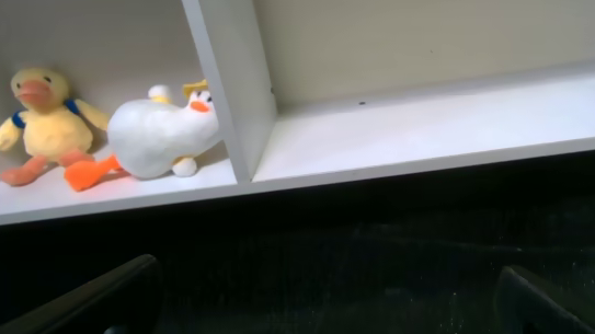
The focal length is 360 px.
Pushing the yellow plush duck near column 52, row 124 from its left side in the image, would it travel toward the middle or the edge of the photo?
Options: the middle | the edge
Answer: the middle
Suppose the white plush duck near column 163, row 134 and the yellow plush duck near column 52, row 124 trade spots. Would the white plush duck near column 163, row 134 then be the one farther right in the image?
Options: yes | no
Answer: no
